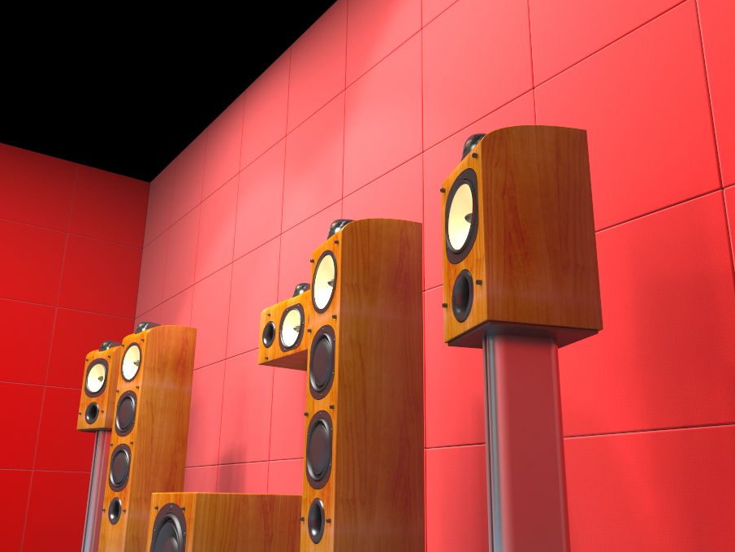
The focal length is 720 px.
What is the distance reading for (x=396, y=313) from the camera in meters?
1.78

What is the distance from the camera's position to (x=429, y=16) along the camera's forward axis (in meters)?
2.62

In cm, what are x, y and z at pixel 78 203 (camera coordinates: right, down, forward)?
(-192, -48, 479)

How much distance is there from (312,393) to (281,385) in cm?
124

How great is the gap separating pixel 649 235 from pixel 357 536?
962mm

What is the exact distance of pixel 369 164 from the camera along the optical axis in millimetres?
2760

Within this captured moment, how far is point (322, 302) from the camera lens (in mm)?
1841

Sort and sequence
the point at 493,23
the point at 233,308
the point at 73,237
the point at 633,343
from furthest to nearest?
the point at 73,237, the point at 233,308, the point at 493,23, the point at 633,343

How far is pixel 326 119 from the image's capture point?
312 centimetres

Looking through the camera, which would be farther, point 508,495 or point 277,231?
point 277,231

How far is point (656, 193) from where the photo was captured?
170 cm

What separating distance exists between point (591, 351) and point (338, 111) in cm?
169

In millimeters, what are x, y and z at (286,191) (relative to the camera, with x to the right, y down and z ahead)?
(-373, -387, 3309)

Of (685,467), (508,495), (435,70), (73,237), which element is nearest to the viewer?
(508,495)

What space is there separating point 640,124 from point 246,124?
2.50m

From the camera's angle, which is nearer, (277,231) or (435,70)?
(435,70)

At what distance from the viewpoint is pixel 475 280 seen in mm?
1309

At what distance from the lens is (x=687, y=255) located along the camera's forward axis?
1.60 m

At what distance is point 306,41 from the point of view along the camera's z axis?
3432mm

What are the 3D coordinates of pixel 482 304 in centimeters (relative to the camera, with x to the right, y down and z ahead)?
(20, 5, 127)

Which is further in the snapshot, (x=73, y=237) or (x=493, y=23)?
(x=73, y=237)

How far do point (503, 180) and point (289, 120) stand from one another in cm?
225

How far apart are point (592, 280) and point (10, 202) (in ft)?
13.8
